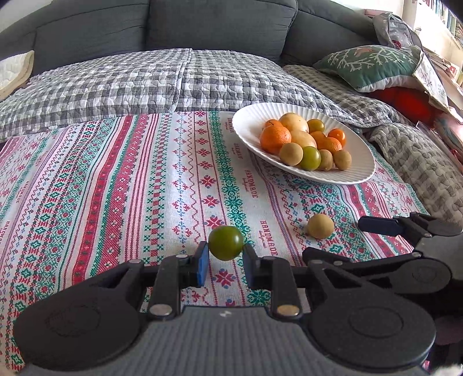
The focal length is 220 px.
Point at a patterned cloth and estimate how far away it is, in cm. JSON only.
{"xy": [92, 196], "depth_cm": 20.5}
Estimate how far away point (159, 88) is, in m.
0.332
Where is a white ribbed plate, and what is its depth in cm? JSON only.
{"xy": [249, 119], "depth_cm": 30.6}
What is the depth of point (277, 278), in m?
0.083
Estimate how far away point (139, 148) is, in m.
0.276
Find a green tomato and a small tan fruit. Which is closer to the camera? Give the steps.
Green tomato: pixel (225, 242), depth ≈ 14.7 cm
Small tan fruit: pixel (291, 153), depth ≈ 22.3 cm
Depths: 14.7 < 22.3
Closer: green tomato
